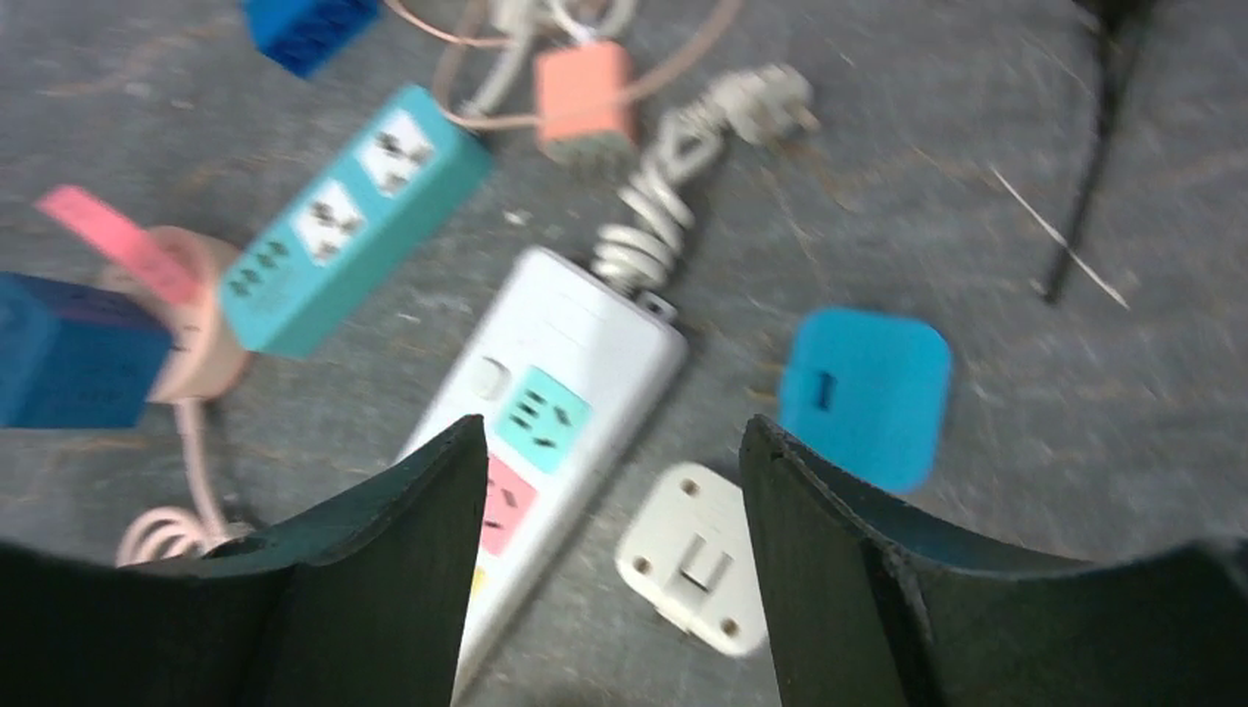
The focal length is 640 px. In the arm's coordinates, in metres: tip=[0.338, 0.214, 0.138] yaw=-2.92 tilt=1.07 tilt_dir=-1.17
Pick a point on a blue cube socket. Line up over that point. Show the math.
Blue cube socket: pixel (409, 170)
Spot straight below the gripper: (714, 439)
Error right in the image ~ -0.137 m
Error up in the image ~ 0.128 m
Image right, in the arm's axes = (cos(yaw), sin(yaw)) = (cos(-2.92), sin(-2.92)) = (-0.976, -0.220)
Image up, in the arm's axes = (-sin(yaw), cos(yaw)) = (0.220, -0.976)
Move = error right * image right + error up * image up = -0.137 * (-0.976, -0.220) + 0.128 * (0.220, -0.976) = (0.162, -0.095) m
New position = tip + move = (0.338, 0.214) + (0.162, -0.095) = (0.500, 0.119) m
Length of the move = sqrt(0.162**2 + (-0.095)**2) = 0.188 m
Lined up before the move (within 0.02 m)? 0.188 >= 0.02, so no
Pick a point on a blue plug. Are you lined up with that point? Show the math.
Blue plug: pixel (864, 383)
Spot straight below the gripper: (714, 439)
Error right in the image ~ 0.061 m
Error up in the image ~ 0.019 m
Image right, in the arm's axes = (cos(yaw), sin(yaw)) = (cos(-2.92), sin(-2.92)) = (-0.976, -0.220)
Image up, in the arm's axes = (-sin(yaw), cos(yaw)) = (0.220, -0.976)
Move = error right * image right + error up * image up = 0.061 * (-0.976, -0.220) + 0.019 * (0.220, -0.976) = (-0.055, -0.032) m
New position = tip + move = (0.338, 0.214) + (-0.055, -0.032) = (0.283, 0.182) m
Length of the move = sqrt((-0.055)**2 + (-0.032)**2) = 0.064 m
Lined up (within 0.02 m)? 0.064 >= 0.02, so no
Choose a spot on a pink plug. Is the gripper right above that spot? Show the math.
Pink plug: pixel (84, 214)
Spot straight below the gripper: (714, 439)
Error right in the image ~ -0.282 m
Error up in the image ~ 0.107 m
Image right, in the arm's axes = (cos(yaw), sin(yaw)) = (cos(-2.92), sin(-2.92)) = (-0.976, -0.220)
Image up, in the arm's axes = (-sin(yaw), cos(yaw)) = (0.220, -0.976)
Move = error right * image right + error up * image up = -0.282 * (-0.976, -0.220) + 0.107 * (0.220, -0.976) = (0.299, -0.042) m
New position = tip + move = (0.338, 0.214) + (0.299, -0.042) = (0.637, 0.172) m
Length of the move = sqrt(0.299**2 + (-0.042)**2) = 0.302 m
Lined up (within 0.02 m)? 0.302 >= 0.02, so no
